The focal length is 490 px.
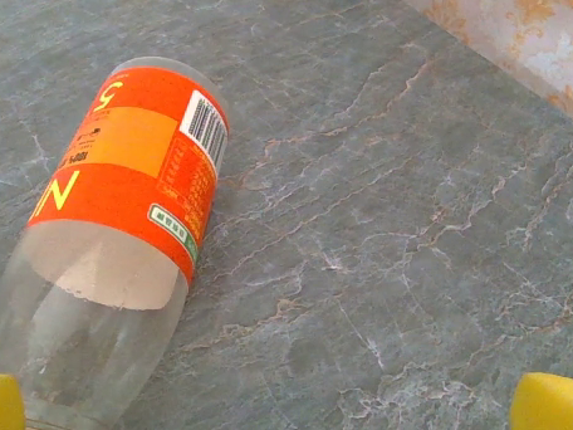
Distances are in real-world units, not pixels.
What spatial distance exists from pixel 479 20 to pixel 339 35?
0.381 feet

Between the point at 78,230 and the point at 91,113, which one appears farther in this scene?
the point at 91,113

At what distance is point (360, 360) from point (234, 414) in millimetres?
48

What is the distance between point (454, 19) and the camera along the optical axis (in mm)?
392

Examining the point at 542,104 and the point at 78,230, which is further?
the point at 542,104

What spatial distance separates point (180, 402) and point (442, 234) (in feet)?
0.424

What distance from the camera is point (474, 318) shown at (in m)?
0.190

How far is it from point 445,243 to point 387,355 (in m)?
0.061

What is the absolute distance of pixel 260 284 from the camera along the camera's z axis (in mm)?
199

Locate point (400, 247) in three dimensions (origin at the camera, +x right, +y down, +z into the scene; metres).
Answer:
(0.049, 0.014, 0.213)

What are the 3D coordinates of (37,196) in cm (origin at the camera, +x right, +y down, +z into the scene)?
(-11.9, -0.9, 22.9)

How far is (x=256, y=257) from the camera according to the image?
0.682 feet

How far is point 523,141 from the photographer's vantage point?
261 mm

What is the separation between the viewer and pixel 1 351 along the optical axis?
0.134 metres

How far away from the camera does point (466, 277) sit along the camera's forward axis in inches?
7.99

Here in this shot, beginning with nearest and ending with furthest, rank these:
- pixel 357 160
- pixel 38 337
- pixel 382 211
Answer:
pixel 38 337
pixel 382 211
pixel 357 160

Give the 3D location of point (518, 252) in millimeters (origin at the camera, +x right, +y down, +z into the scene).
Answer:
(98, 16, 212)

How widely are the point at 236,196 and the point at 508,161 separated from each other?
0.451ft

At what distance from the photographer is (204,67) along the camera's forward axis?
12.04 inches

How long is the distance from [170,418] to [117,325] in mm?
43

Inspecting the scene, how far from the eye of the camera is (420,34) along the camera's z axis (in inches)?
13.23

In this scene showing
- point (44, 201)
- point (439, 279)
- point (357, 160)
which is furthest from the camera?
point (357, 160)

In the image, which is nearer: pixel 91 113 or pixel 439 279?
pixel 91 113
